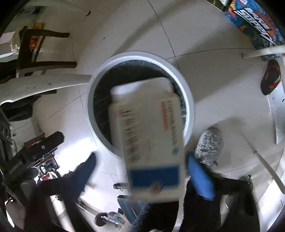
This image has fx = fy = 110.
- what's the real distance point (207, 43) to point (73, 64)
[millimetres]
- 762 mm
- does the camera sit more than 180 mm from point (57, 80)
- Yes
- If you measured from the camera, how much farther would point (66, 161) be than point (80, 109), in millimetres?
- 373 mm
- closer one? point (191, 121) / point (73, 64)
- Point (191, 121)
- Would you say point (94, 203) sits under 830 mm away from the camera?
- No
